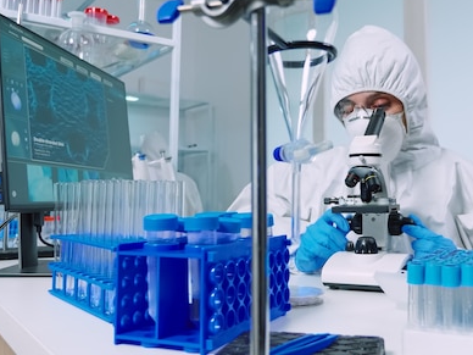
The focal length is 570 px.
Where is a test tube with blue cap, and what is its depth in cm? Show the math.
Position in the image: (199, 237)
Endpoints: (193, 322), (202, 215)
Apparent size = sqrt((202 - 193)^2 + (322 - 215)^2) = 107 px
True size: about 12.2 cm
Depth = focal length * true size / apparent size = 570 * 12.2 / 107 = 65.0 cm
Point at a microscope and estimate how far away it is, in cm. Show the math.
Position in the image: (367, 218)
Endpoints: (362, 289), (377, 109)
Apparent size = sqrt((377 - 362)^2 + (289 - 109)^2) = 181 px
True size: about 34.2 cm
Depth = focal length * true size / apparent size = 570 * 34.2 / 181 = 107.7 cm
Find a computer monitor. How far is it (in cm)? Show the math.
Position in the image: (53, 129)
Endpoints: (48, 273), (55, 44)
Apparent size = sqrt((55 - 48)^2 + (273 - 44)^2) = 229 px
True size: about 44.3 cm
Depth = focal length * true size / apparent size = 570 * 44.3 / 229 = 110.3 cm
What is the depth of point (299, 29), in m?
0.941
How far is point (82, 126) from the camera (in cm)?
117.7
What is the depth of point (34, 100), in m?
1.070
